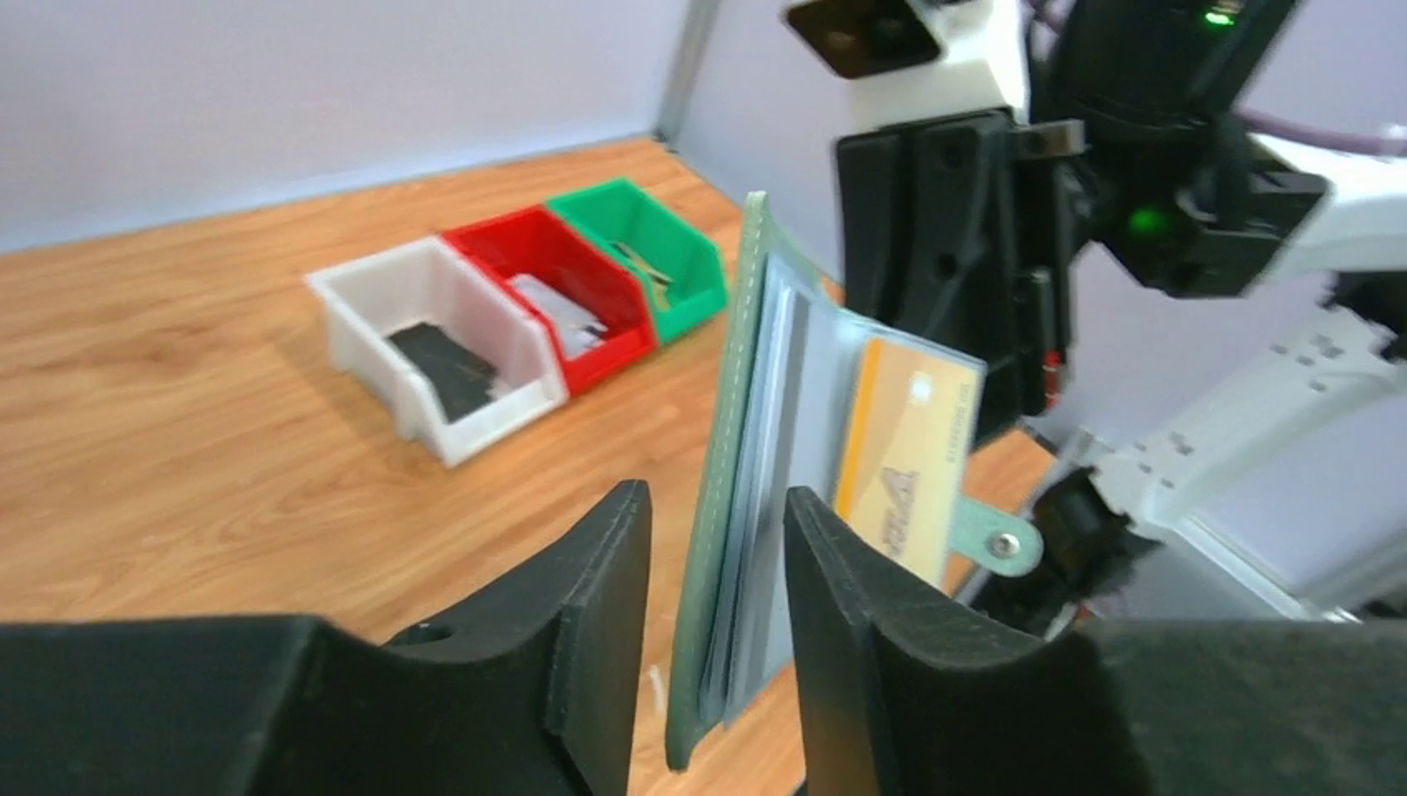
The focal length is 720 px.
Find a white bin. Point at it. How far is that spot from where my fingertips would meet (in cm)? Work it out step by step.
Where the fingertips would meet: at (712, 494), depth ≈ 14.9 cm
White bin: at (412, 286), depth ≈ 61.8 cm
Forward = object depth − fingertip depth = 61.8 − 14.9 = 46.9 cm
Right of the fingertips ≈ -26.2 cm
Down from the fingertips ≈ -12.2 cm
Straight-line distance = √(forward² + right² + down²) = √(46.9² + (-26.2)² + (-12.2)²) = 55.1 cm
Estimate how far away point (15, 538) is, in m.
0.43
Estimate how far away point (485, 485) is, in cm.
55.9
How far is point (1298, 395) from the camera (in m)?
0.46
